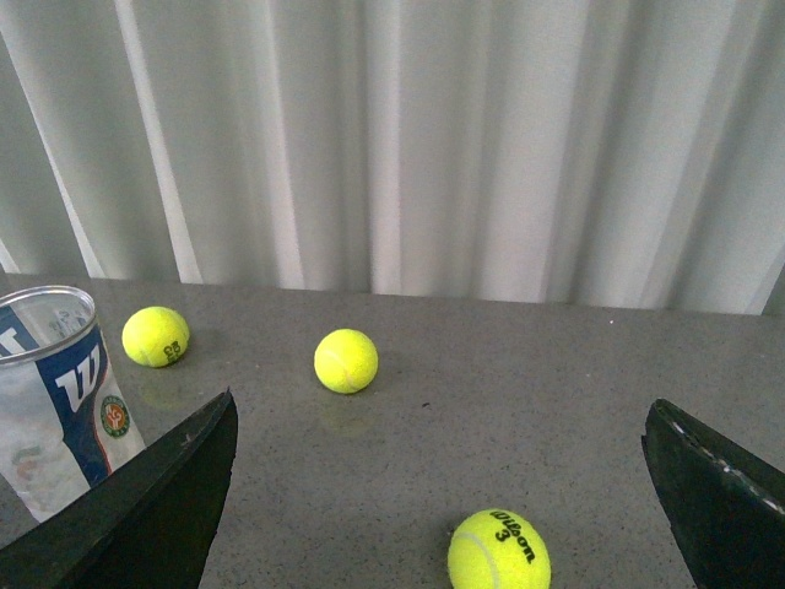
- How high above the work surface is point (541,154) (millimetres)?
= 217
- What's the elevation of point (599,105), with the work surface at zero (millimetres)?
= 272
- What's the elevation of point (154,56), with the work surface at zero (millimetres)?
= 320
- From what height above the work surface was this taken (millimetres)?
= 348
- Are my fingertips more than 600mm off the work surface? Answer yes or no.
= no
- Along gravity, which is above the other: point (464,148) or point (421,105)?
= point (421,105)
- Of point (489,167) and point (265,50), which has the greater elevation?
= point (265,50)
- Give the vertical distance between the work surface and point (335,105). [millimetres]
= 264
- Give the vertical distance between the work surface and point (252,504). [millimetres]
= 0
